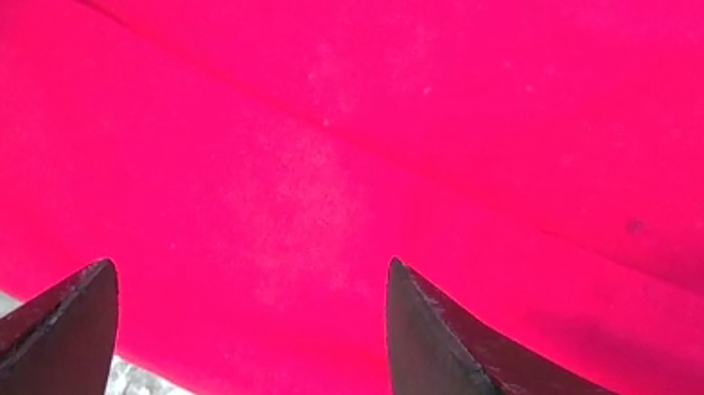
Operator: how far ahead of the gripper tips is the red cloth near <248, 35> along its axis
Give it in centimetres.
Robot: about 13.6 centimetres
